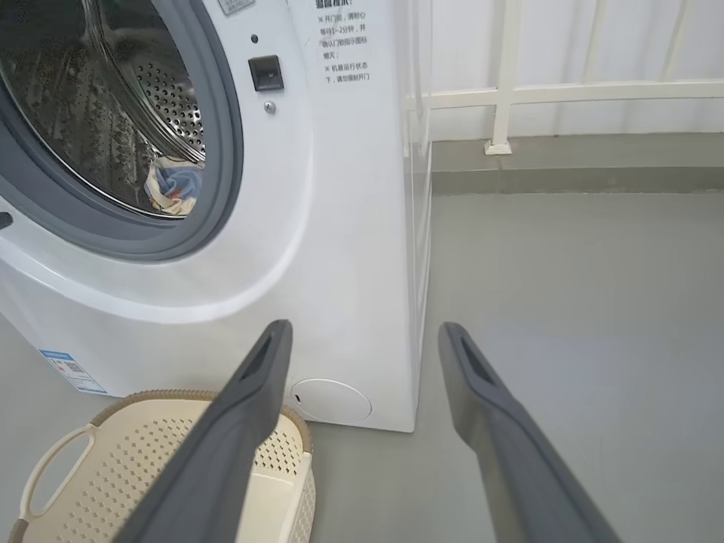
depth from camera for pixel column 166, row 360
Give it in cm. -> 46.5
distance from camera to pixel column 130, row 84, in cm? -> 56.2
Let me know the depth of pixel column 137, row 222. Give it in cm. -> 40.6
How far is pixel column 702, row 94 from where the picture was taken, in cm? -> 84.6
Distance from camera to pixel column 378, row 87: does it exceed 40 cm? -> No.
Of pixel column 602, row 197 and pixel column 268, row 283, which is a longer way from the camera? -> pixel column 602, row 197
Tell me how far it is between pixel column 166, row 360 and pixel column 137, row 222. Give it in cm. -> 17.9
